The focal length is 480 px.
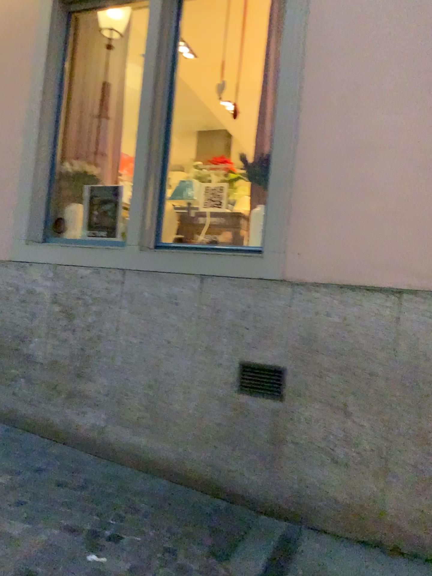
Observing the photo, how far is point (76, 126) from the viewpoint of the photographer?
13.8 feet

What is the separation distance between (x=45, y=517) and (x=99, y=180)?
2722 mm

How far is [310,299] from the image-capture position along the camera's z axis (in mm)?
2883

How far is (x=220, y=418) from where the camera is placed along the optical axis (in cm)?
302

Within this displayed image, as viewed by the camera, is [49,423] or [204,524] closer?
[204,524]

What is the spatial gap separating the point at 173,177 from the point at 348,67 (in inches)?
68.6

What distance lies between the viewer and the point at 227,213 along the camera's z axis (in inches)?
165

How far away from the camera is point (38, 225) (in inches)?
151

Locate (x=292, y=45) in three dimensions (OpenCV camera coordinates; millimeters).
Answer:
(499, -1527, 3068)

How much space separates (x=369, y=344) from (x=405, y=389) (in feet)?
1.00

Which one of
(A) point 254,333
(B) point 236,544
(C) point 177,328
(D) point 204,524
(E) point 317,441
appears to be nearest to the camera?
(B) point 236,544

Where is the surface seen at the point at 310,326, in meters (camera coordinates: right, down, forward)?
(0.57, 0.27, 2.87)

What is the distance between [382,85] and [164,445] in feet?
8.64

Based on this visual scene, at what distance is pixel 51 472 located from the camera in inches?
116

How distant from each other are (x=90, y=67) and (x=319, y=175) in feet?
8.33

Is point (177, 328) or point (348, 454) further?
point (177, 328)

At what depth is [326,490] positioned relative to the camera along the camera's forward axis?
273 centimetres

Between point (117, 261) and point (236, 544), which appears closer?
point (236, 544)

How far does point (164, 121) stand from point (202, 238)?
92 centimetres

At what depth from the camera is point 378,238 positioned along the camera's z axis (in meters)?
2.78

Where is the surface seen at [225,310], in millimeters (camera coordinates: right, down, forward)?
(64, 186, 3080)

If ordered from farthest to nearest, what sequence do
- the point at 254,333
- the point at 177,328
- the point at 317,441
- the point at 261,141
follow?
the point at 261,141, the point at 177,328, the point at 254,333, the point at 317,441

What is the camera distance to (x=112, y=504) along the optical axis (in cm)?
267
